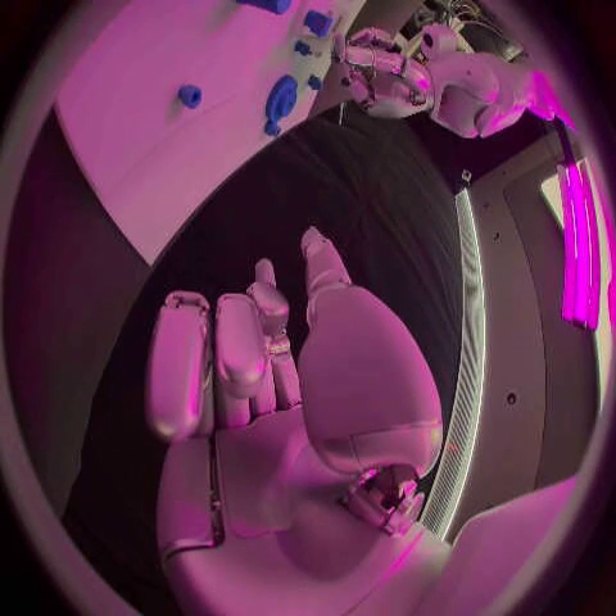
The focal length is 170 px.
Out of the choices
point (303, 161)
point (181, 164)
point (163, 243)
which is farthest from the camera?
point (303, 161)

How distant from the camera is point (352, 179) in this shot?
81.3 centimetres

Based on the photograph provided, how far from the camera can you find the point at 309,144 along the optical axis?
73.2 centimetres

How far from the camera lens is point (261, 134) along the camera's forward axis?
212mm

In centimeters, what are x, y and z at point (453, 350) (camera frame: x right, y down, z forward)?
(120.5, 28.3, 105.6)

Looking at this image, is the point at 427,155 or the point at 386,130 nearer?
the point at 386,130

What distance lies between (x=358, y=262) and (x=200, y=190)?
685mm

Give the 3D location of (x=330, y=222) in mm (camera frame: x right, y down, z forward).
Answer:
(115, -295, 710)

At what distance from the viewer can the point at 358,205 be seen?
79.6 centimetres

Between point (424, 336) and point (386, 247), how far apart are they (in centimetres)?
49.7

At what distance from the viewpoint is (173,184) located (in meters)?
0.13

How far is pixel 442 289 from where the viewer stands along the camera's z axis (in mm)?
1055

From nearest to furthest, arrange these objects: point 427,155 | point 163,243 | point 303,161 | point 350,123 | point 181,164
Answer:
point 181,164, point 163,243, point 303,161, point 350,123, point 427,155

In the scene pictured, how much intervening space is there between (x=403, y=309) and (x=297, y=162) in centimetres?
79.9

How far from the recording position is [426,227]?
3.581 feet

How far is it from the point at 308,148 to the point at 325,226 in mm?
373

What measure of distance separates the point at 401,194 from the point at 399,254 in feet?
1.46

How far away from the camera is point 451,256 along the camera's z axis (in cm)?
124.4

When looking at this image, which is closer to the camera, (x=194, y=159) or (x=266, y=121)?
(x=194, y=159)

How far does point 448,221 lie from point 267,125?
2.09 meters

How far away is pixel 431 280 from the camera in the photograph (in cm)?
99.9

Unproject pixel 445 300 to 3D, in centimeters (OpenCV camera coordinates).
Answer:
(110.0, -3.8, 106.4)

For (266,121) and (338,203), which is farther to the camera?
(338,203)
